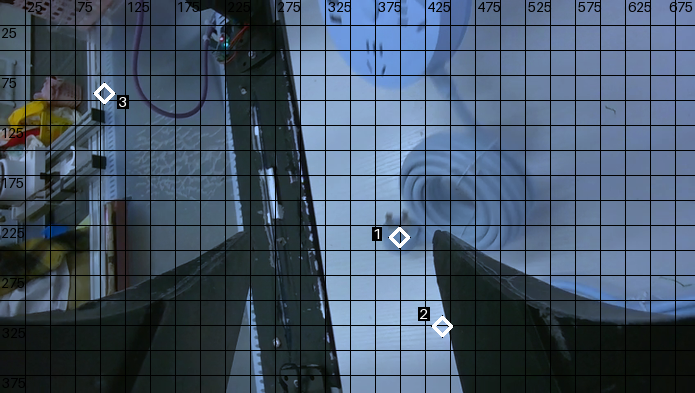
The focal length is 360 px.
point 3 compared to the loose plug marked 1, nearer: The loose plug marked 1.
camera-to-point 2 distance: 336 millimetres.
